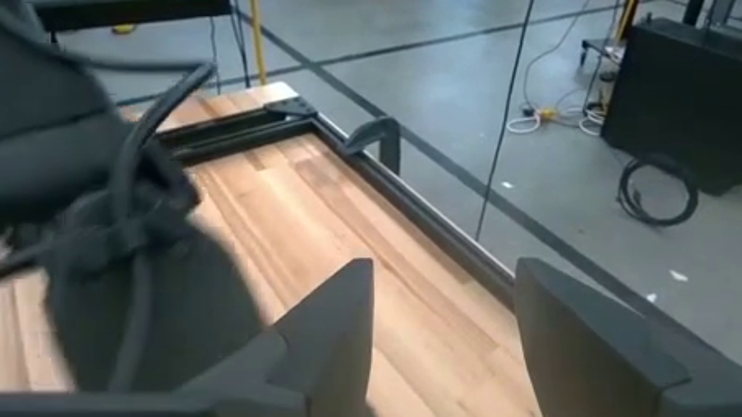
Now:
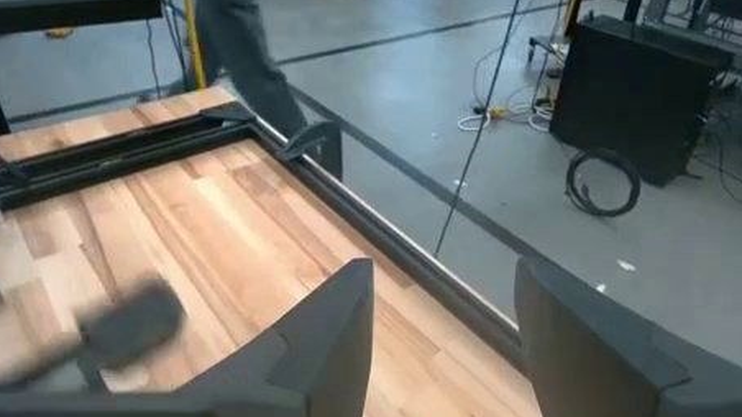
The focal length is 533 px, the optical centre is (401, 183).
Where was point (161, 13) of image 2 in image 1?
[229, 11]
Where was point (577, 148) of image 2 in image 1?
[630, 154]
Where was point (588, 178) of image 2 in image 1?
[641, 185]
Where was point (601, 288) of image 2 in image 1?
[651, 297]
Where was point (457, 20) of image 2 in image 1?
[508, 21]
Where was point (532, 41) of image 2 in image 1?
[585, 44]
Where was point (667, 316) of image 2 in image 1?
[721, 330]
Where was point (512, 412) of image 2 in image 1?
hidden
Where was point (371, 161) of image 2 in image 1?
[419, 160]
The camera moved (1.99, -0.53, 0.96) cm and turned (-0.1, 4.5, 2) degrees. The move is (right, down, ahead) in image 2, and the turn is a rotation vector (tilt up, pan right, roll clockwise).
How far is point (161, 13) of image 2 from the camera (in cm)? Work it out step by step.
In image 1: (229, 11)
Lens distortion: small
Without the rotation = (229, 11) rotated by (0.1, -4.5, -2) degrees = (175, 12)
Shift in x = 175 - 161 = 14 px
Pixels from centre = 175 - 401 = -226 px
Depth = (focal length · move right - pixels from centre · move ahead) / shift = (533 · 1.99 - (-226) · 0.96) / 14 = (1060.67 - (-216.96)) / 14 = 1277.63 / 14 = 91.3 cm
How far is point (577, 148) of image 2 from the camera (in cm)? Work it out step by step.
In image 1: (630, 154)
Lens distortion: small
Without the rotation = (630, 154) rotated by (0.1, -4.5, -2) degrees = (581, 147)
Shift in x = 581 - 577 = 4 px, too small to triangulate
Estimated depth ≈ 250.9 cm
